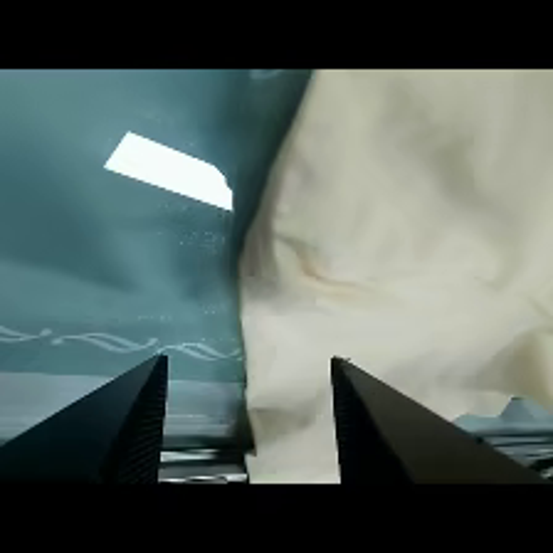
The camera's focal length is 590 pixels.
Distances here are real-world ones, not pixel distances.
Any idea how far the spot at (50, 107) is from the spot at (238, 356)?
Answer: It comes to 133 mm.
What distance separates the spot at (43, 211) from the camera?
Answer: Depth: 140 mm.
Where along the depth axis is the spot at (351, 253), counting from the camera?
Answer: The spot at (351, 253) sits about 185 mm away.
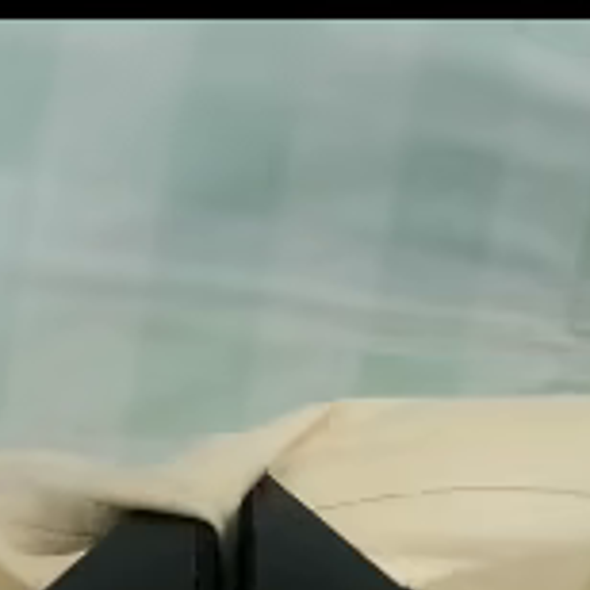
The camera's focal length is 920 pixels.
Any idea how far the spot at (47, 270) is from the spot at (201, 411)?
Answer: It comes to 68 mm.
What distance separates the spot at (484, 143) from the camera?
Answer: Depth: 330 mm.
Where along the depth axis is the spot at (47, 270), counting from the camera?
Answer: The spot at (47, 270) sits about 282 mm away.
